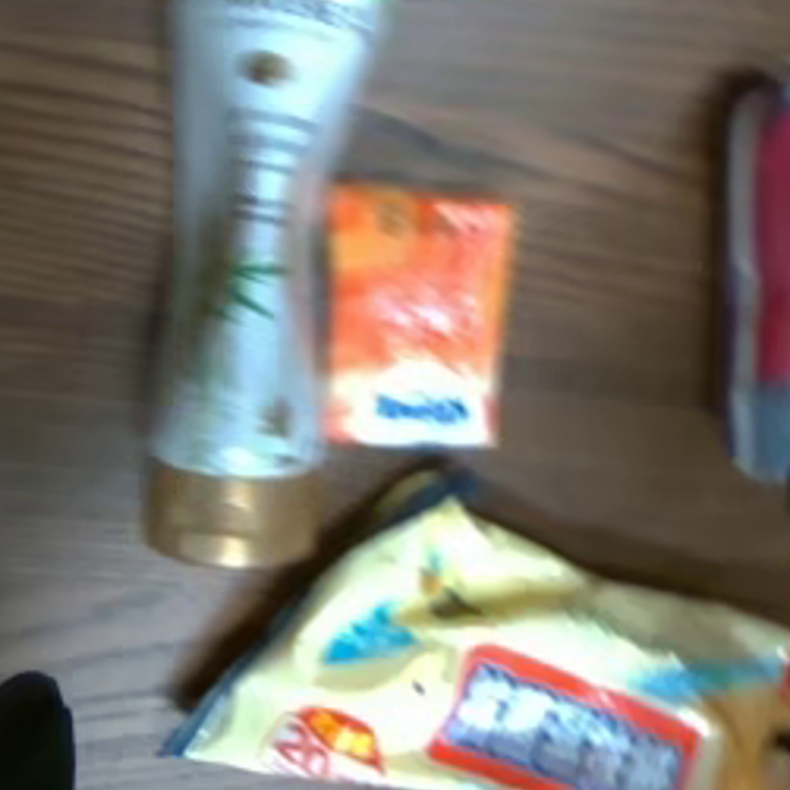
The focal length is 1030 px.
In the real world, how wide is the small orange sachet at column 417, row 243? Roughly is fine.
Best guess: 2in.
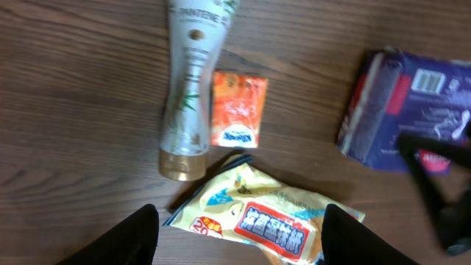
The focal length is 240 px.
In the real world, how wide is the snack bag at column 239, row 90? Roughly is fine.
Best guess: 2in.
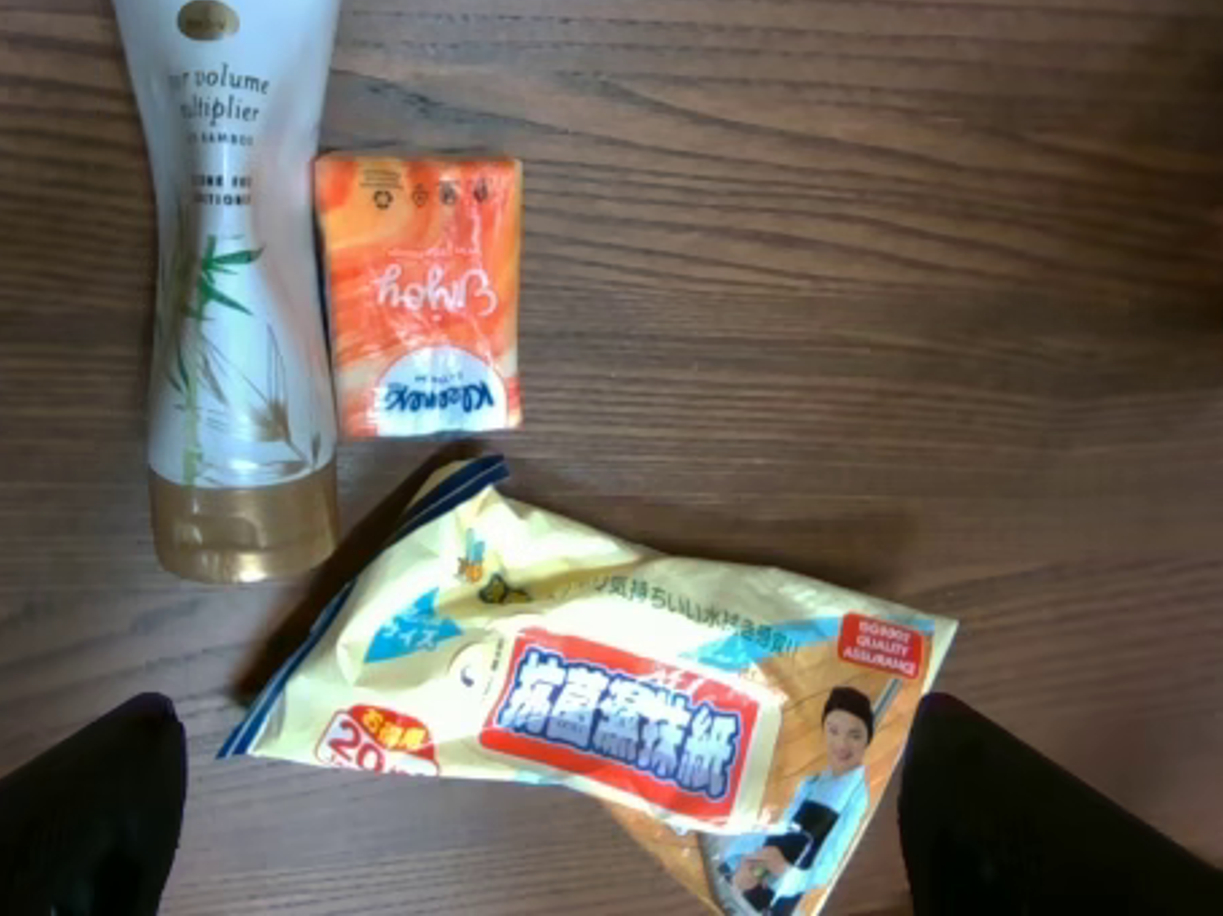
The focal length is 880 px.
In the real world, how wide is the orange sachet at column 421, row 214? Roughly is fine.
Best guess: 2in.
